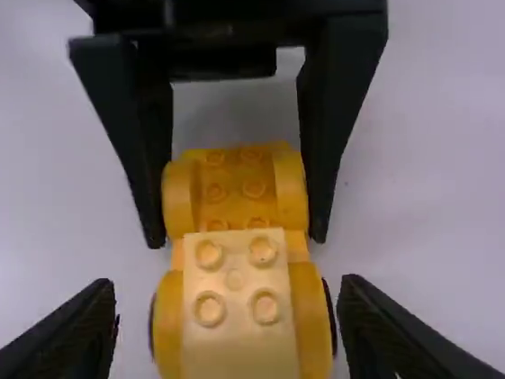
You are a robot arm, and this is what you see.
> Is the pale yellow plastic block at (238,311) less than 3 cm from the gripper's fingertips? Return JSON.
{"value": true}
